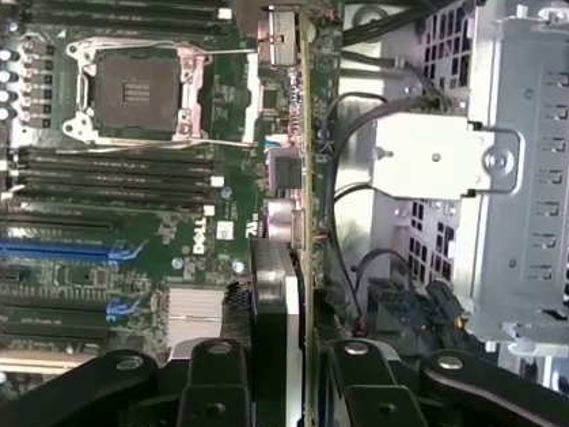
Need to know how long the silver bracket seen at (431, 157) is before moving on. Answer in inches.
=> 3.3 inches
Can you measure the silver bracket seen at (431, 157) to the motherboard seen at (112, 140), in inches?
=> 8.5 inches
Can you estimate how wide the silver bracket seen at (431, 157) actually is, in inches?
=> 1.9 inches
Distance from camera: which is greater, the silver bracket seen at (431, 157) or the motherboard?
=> The motherboard
